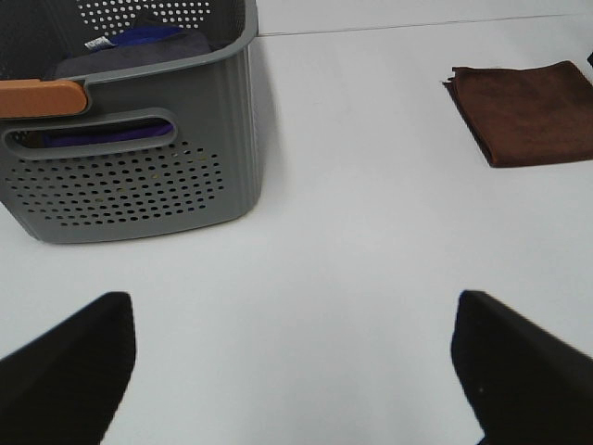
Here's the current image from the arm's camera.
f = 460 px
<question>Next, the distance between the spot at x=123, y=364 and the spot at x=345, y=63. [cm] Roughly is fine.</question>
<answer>It comes to 55cm.</answer>
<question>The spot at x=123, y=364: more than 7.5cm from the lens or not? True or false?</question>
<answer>true</answer>
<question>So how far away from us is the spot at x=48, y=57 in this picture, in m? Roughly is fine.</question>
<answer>About 0.54m.</answer>
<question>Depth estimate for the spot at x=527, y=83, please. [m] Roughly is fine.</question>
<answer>Its depth is about 0.55m.</answer>
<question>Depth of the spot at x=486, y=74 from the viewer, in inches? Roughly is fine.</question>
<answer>Depth: 22in.</answer>
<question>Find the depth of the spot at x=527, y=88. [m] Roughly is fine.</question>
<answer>Maybe 0.54m.</answer>
